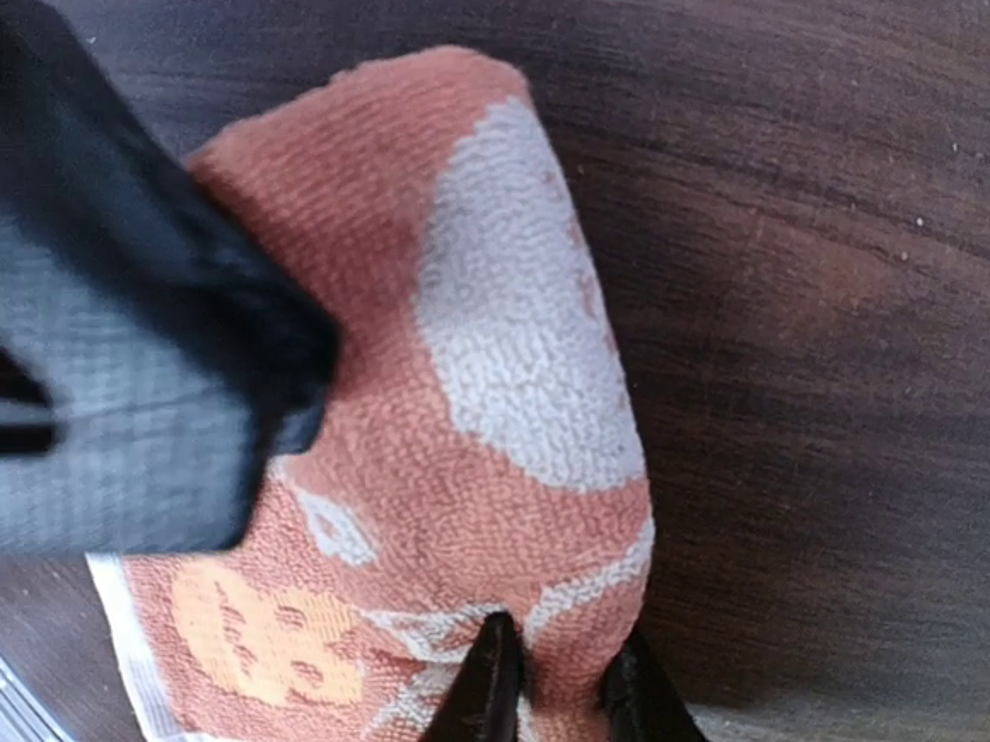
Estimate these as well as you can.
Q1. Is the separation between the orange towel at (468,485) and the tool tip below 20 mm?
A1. No.

